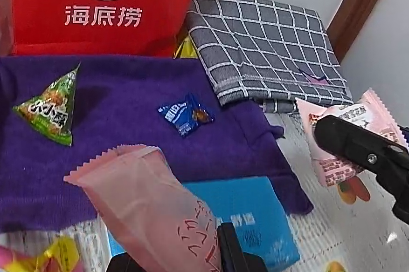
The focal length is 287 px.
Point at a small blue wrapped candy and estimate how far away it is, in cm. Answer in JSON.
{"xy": [186, 114], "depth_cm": 34.2}
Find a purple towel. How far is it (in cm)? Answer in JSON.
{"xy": [116, 123], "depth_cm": 32.2}
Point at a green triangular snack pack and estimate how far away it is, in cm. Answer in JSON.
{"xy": [50, 109], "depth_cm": 26.0}
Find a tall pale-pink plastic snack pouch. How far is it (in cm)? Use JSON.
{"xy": [153, 202], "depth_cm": 9.0}
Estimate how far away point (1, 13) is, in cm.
28.5
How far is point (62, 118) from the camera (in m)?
0.270
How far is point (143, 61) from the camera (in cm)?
36.5
